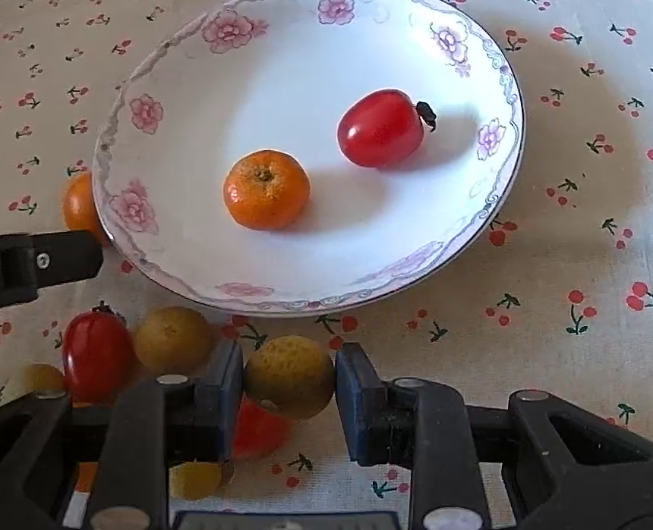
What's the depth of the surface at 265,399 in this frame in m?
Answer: 0.135
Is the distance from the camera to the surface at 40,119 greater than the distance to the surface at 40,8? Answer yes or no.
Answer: no
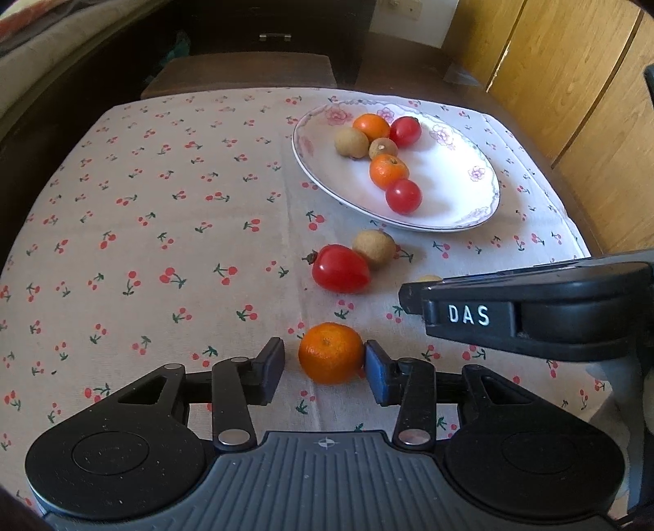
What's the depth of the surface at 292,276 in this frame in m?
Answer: 0.199
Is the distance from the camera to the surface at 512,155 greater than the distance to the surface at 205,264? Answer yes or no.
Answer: yes
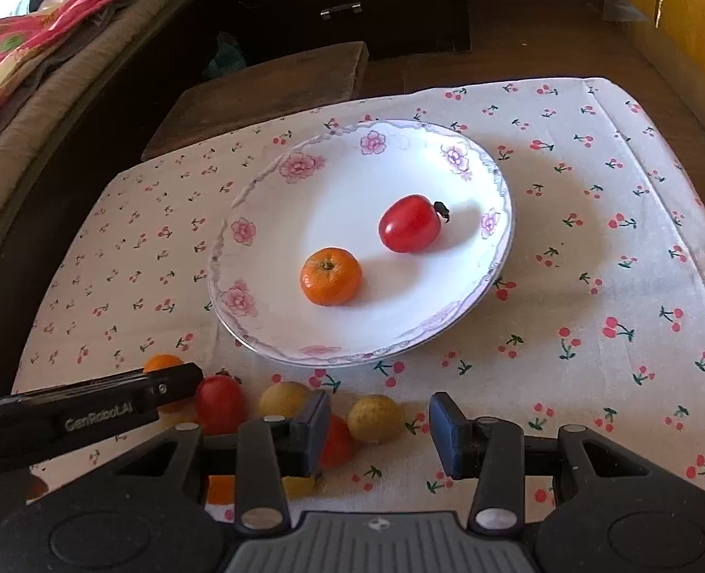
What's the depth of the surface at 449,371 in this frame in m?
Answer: 0.196
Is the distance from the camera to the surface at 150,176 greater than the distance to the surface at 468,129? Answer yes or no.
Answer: yes
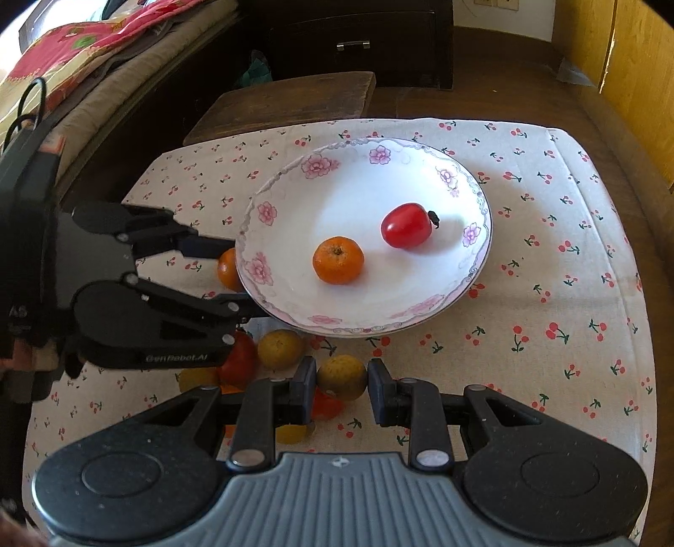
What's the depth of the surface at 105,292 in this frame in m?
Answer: 0.126
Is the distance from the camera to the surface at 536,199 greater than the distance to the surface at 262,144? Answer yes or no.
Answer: no
